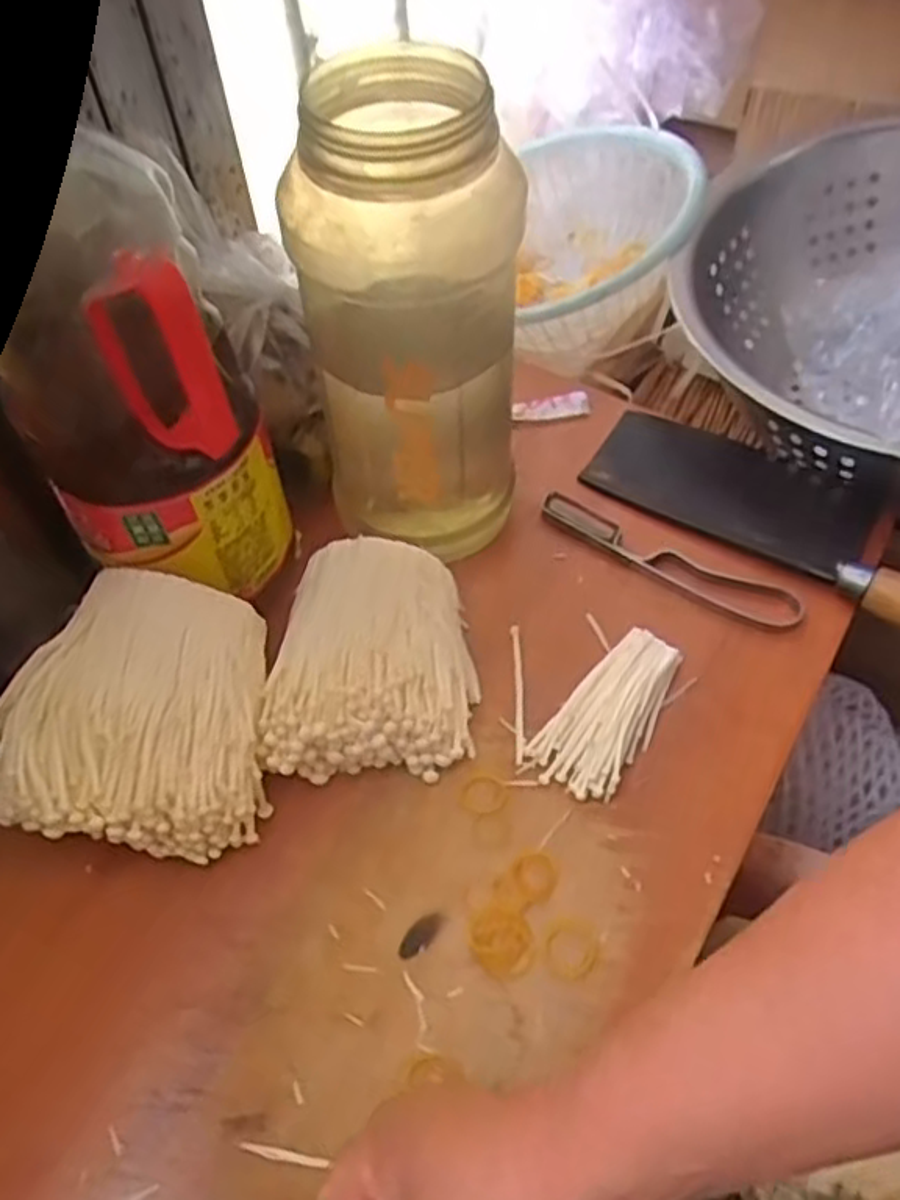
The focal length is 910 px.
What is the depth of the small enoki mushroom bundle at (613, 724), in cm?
47.7
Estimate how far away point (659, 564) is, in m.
0.538
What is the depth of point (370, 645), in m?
0.445
